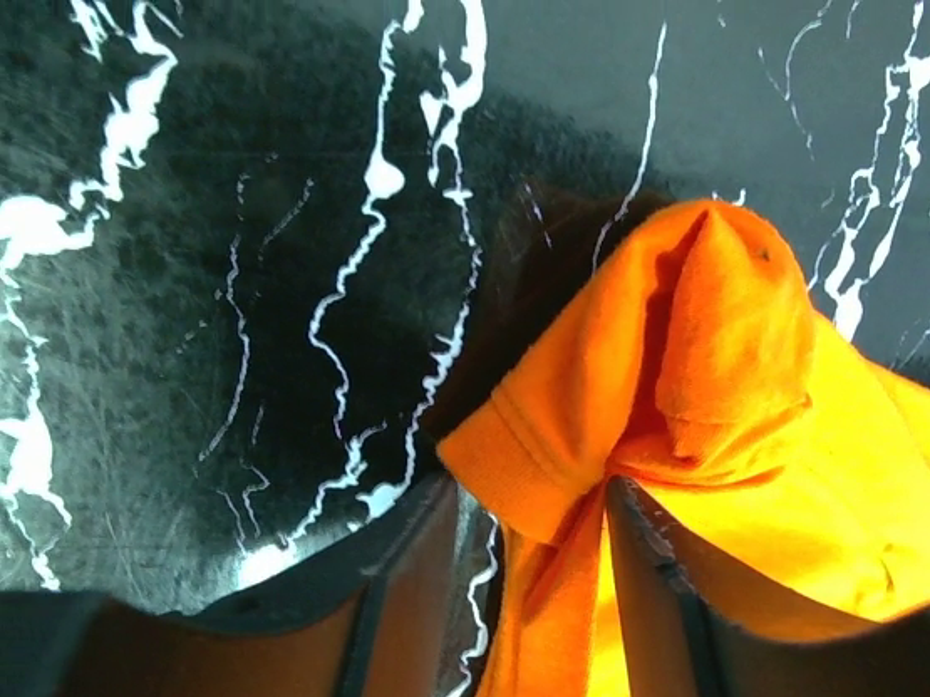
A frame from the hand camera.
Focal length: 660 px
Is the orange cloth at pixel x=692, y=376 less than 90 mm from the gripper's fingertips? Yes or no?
Yes

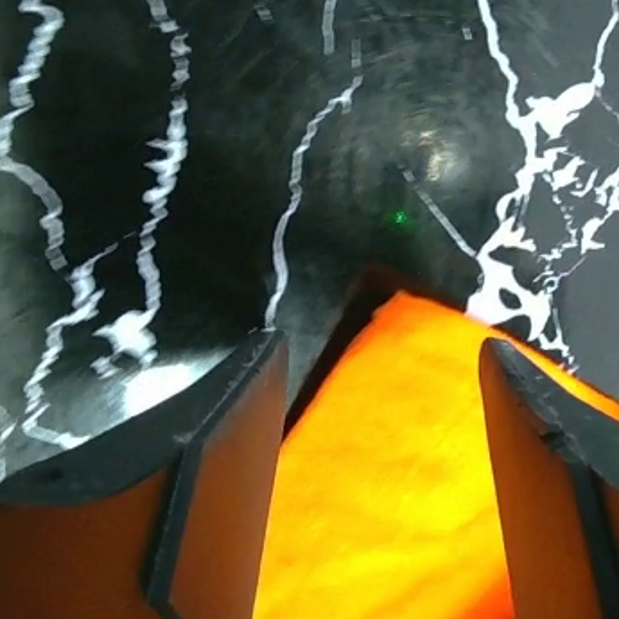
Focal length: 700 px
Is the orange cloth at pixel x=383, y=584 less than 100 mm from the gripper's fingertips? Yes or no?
Yes

